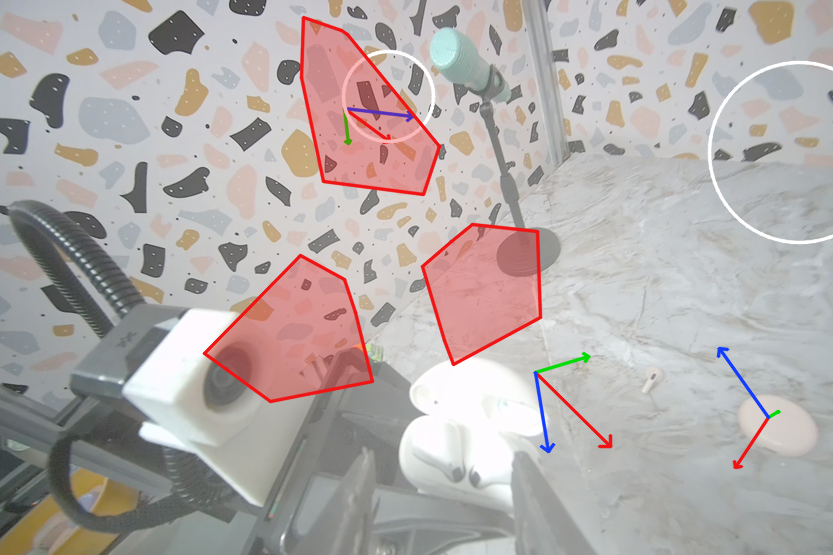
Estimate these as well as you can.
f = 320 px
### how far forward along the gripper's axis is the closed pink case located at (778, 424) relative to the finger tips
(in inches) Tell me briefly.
Estimated 5.3in.

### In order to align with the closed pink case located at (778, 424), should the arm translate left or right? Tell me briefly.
My answer: right.

